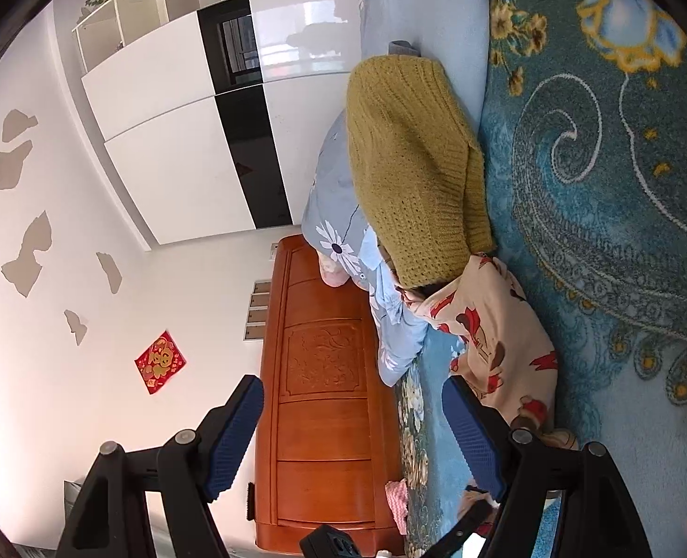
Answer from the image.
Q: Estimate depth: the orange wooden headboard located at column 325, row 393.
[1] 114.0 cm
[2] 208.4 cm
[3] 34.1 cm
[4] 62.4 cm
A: [1] 114.0 cm
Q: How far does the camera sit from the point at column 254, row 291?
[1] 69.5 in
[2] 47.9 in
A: [1] 69.5 in
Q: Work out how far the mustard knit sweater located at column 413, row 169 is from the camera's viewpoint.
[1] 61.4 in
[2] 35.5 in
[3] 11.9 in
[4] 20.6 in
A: [3] 11.9 in
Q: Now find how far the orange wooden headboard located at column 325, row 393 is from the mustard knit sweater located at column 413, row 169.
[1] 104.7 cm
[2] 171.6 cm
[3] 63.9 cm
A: [1] 104.7 cm
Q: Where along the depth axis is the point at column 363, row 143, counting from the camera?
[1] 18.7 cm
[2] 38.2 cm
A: [2] 38.2 cm
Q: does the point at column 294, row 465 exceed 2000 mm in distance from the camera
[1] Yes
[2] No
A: [2] No
